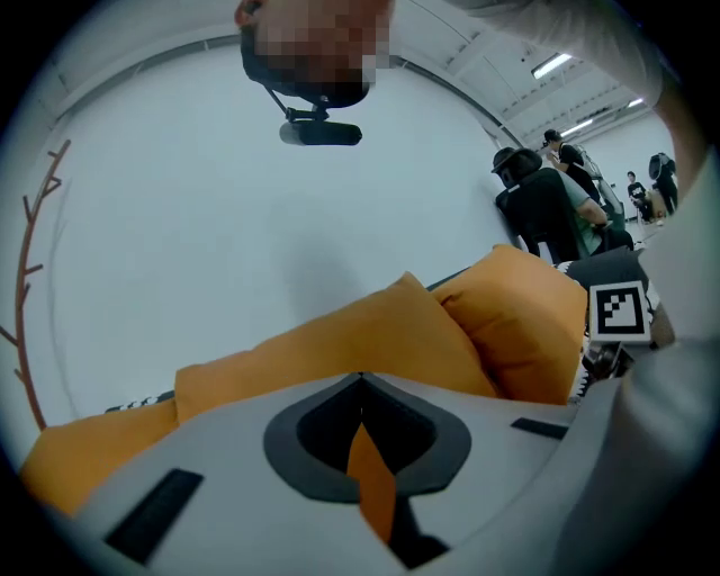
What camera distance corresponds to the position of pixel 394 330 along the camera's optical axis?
23.2 centimetres

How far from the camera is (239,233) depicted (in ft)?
1.270

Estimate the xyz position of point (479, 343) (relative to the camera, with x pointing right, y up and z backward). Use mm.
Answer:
(214, -98, -256)

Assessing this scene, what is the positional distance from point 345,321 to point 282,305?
25.1cm

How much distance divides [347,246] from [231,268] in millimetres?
327

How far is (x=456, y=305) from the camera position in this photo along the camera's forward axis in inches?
11.72

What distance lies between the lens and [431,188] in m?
0.671

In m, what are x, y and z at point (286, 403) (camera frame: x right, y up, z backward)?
(-0.035, -0.055, -0.068)

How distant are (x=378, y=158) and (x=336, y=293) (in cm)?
57.6

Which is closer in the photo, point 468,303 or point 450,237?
point 468,303

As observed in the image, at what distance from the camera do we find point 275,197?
43.0cm

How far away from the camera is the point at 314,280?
453mm

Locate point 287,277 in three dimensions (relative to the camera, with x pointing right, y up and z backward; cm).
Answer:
(-19.0, 3.0, -42.8)

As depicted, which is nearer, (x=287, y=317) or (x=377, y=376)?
(x=377, y=376)

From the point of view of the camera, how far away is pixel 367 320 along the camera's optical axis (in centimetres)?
24.2

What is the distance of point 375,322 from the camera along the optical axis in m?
0.239

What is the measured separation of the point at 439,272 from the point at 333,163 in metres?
0.559

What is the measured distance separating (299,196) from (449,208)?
2.141 feet

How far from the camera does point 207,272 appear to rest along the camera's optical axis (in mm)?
353

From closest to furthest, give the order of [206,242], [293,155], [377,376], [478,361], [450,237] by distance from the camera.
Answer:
[377,376]
[478,361]
[206,242]
[293,155]
[450,237]

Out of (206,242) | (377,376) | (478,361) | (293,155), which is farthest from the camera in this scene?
(293,155)

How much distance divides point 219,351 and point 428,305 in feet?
1.635

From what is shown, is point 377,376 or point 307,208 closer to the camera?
point 377,376
